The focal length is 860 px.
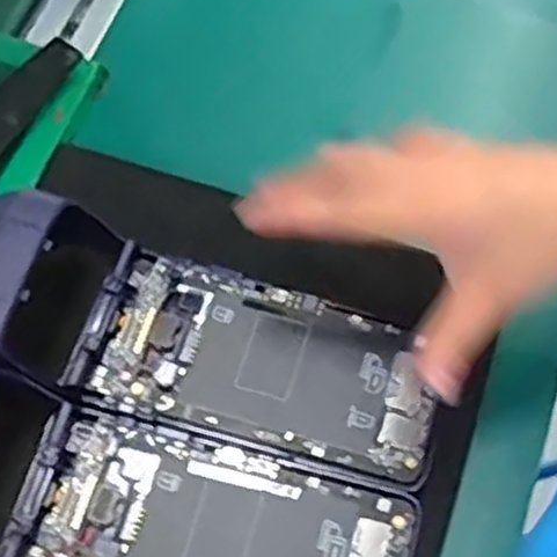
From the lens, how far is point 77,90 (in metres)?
0.48

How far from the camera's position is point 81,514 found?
14.50 inches

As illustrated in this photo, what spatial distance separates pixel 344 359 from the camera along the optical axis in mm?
402

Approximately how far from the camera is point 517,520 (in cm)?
40.9

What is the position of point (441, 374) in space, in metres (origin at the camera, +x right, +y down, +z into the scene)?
(0.063, 0.037, 0.327)

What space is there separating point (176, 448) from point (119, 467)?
0.03 meters

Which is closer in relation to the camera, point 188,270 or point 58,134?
point 188,270

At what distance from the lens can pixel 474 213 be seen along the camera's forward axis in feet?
1.09

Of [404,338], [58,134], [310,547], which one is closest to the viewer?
[310,547]

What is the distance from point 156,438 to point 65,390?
0.04 m

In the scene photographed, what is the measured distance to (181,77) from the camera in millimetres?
691

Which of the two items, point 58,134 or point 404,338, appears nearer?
point 404,338

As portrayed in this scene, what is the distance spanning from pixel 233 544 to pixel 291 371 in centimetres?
8.4

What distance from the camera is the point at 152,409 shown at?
0.39m

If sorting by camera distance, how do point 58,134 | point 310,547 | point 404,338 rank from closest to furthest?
point 310,547, point 404,338, point 58,134

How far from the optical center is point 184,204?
466mm

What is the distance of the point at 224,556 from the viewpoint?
0.36m

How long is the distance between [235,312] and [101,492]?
103 mm

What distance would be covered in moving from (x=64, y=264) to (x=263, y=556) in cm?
17.5

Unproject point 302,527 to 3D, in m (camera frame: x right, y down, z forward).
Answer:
(0.011, 0.108, 0.367)

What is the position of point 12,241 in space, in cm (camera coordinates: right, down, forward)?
(-11.4, -1.5, 38.6)

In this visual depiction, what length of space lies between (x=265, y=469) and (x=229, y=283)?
93mm
